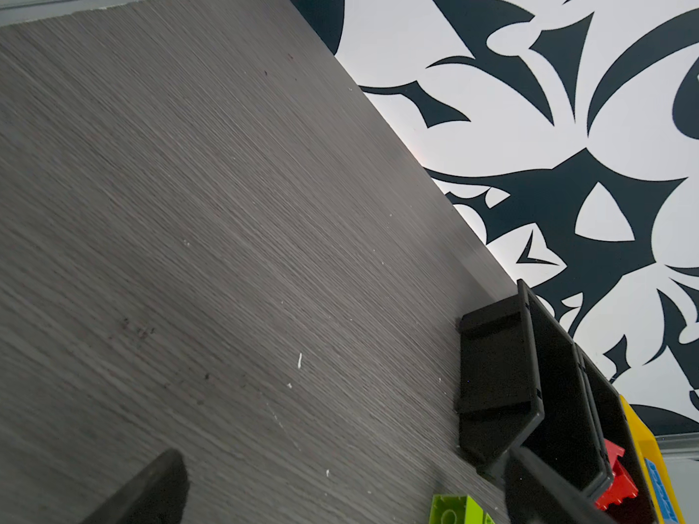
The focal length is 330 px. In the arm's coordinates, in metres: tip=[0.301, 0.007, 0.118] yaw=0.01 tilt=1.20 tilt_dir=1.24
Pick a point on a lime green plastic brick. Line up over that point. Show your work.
Lime green plastic brick: pixel (455, 523)
Going straight down, the gripper lands at: (202, 492)
Error right in the picture ~ 0.176 m
Error up in the picture ~ -0.012 m
Picture right, in the arm's axes = (cos(yaw), sin(yaw)) = (cos(0.01), sin(0.01)) = (1.000, 0.010)
Picture up, in the arm's axes = (-sin(yaw), cos(yaw)) = (-0.010, 1.000)
Move = error right * picture right + error up * picture up = 0.176 * (1.000, 0.010) + (-0.012) * (-0.010, 1.000) = (0.176, -0.010) m
Goal = tip + move = (0.301, 0.007) + (0.176, -0.010) = (0.477, -0.003) m
Length of the move = sqrt(0.176**2 + (-0.010)**2) = 0.176 m
Lined up to begin with (within 0.02 m)? 0.176 >= 0.02, so no
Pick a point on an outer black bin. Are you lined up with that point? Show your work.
Outer black bin: pixel (524, 402)
Going straight down, the gripper lands at: (202, 492)
Error right in the picture ~ 0.223 m
Error up in the picture ~ 0.064 m
Picture right, in the arm's axes = (cos(yaw), sin(yaw)) = (cos(0.01), sin(0.01)) = (1.000, 0.010)
Picture up, in the arm's axes = (-sin(yaw), cos(yaw)) = (-0.010, 1.000)
Move = error right * picture right + error up * picture up = 0.223 * (1.000, 0.010) + 0.064 * (-0.010, 1.000) = (0.222, 0.066) m
Goal = tip + move = (0.301, 0.007) + (0.222, 0.066) = (0.523, 0.073) m
Length of the move = sqrt(0.222**2 + 0.066**2) = 0.232 m
Lined up (within 0.02 m)? 0.232 >= 0.02, so no
